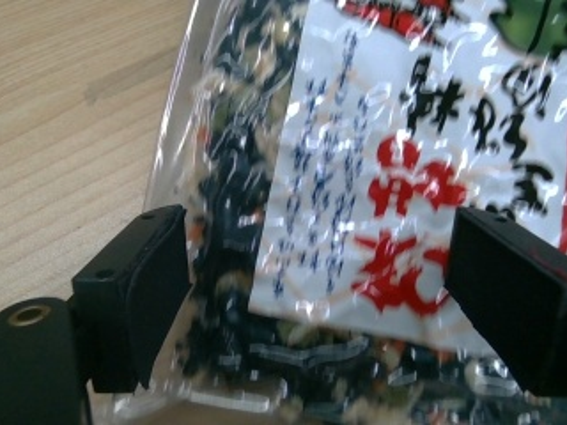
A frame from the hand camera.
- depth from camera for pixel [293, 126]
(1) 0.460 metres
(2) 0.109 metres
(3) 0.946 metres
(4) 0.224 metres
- 2
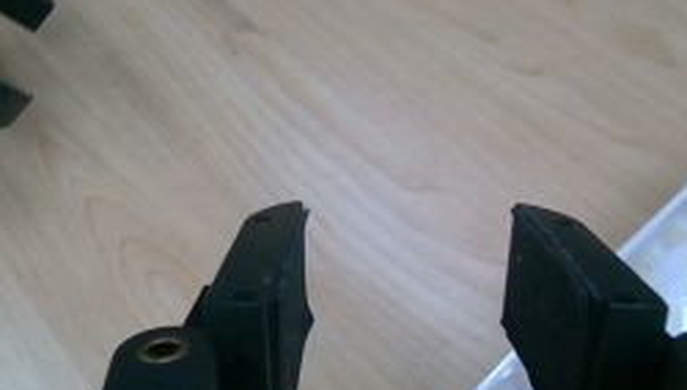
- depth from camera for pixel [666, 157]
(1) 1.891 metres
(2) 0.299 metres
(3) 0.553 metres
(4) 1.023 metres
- 2
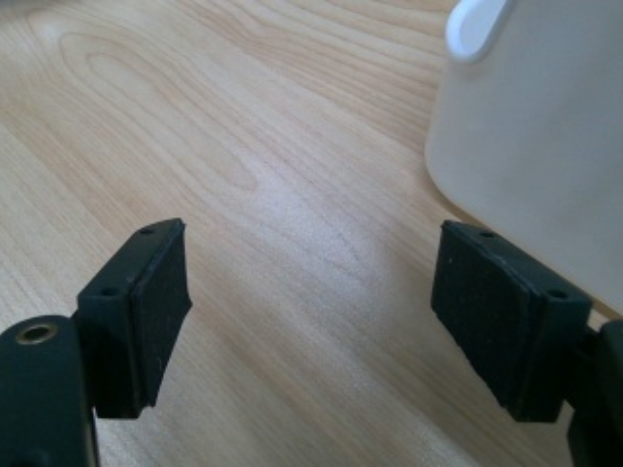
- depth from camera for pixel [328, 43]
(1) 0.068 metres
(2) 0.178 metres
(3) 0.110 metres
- 2
